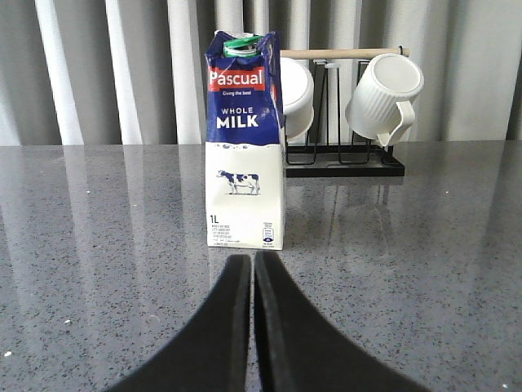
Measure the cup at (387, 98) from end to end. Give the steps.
True span ≈ 11.8 cm
Edges: (368, 138), (407, 58)
Span in pixels = sqrt((407 - 368)^2 + (138 - 58)^2) = 89 px
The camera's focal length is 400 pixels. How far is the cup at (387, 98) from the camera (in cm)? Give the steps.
Distance = focal length * true span / span in pixels = 400 * 11.8 / 89 = 53.0 cm
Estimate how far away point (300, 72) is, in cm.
52.1
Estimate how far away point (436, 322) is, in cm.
29.3
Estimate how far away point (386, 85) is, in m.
0.51
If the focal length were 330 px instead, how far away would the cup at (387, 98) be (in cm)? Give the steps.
Distance = focal length * true span / span in pixels = 330 * 11.8 / 89 = 43.8 cm
